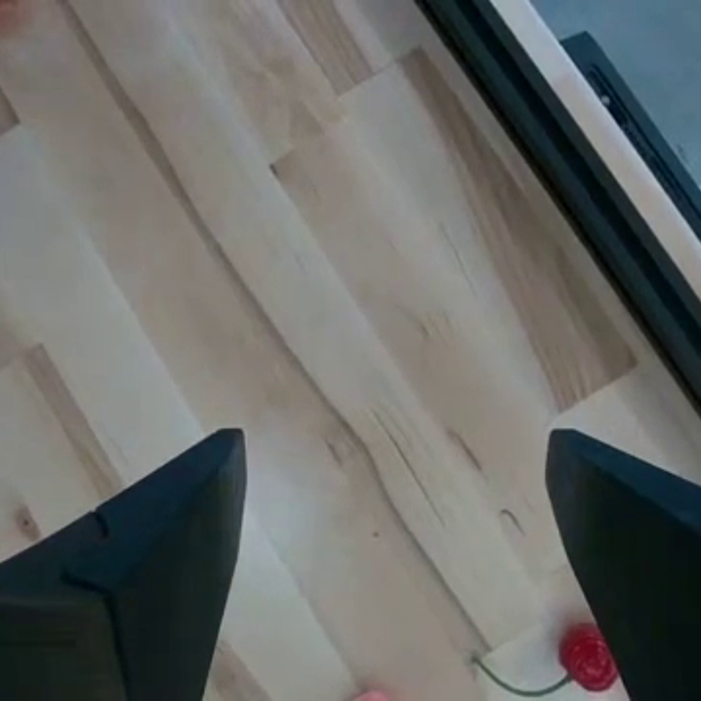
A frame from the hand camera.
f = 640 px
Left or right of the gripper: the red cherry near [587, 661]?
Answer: Pretty sure it's right.
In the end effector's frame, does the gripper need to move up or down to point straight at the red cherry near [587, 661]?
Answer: Go down.
